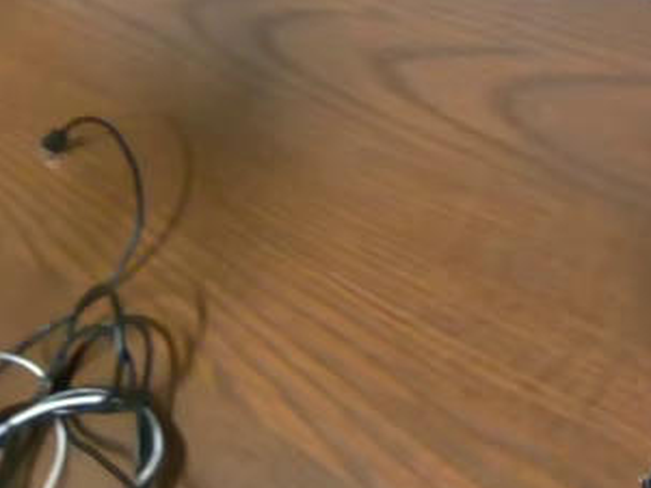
how far away is the spot at (102, 16) from the camera in this shot
24.2 inches.
How far is it from the spot at (446, 134) over to the spot at (16, 307)?
12.1 inches.
Please determine whether the spot at (256, 16) is closer to the camera than the spot at (267, 294). Reply YES or NO.
NO.
Quick check: how far is the spot at (308, 391) from the spot at (221, 307)?
3.1 inches.
